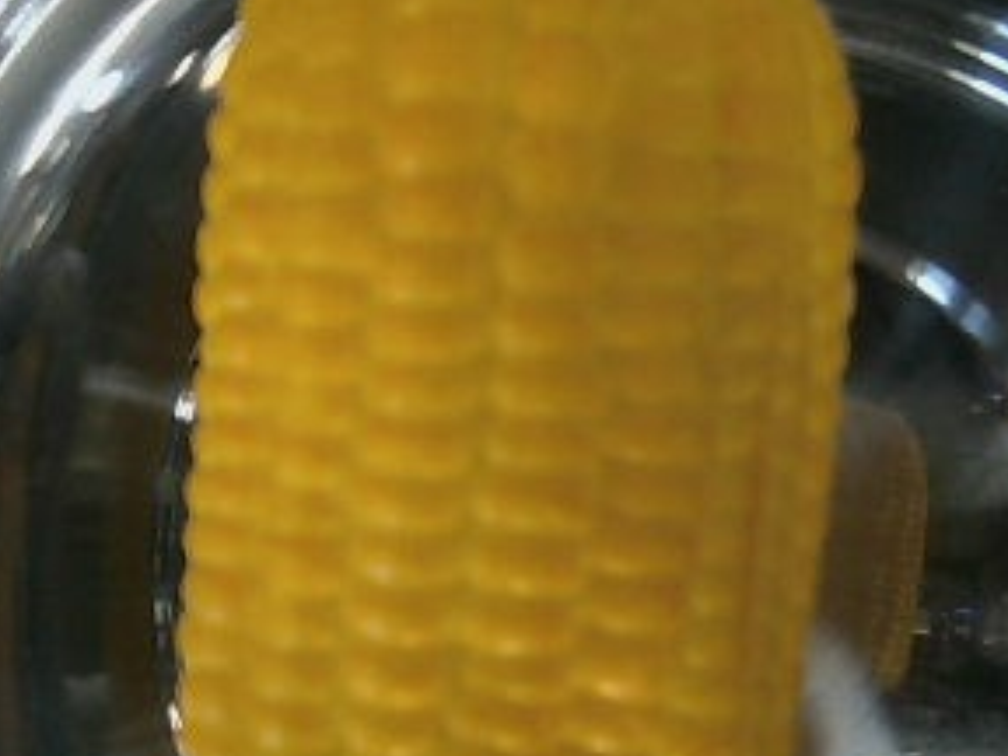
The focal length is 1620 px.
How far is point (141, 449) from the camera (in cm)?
29.1
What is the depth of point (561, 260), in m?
0.109
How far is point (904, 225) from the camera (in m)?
0.269
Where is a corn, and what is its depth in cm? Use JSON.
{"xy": [533, 187], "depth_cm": 10.9}
